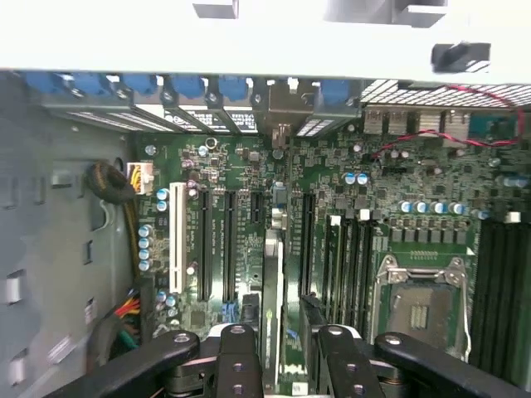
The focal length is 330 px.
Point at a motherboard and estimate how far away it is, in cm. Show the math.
Position in the image: (373, 228)
Opposite edges: (141, 271), (478, 238)
Size in pixels = √((478 − 141)² + (271 − 238)²) = 339 px
Actual size ≈ 27.5 cm
Depth = focal length × actual size / size in pixels = 330 × 27.5 / 339 = 26.8 cm
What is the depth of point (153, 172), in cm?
25.8
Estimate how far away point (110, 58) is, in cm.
10.4
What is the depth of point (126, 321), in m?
0.238
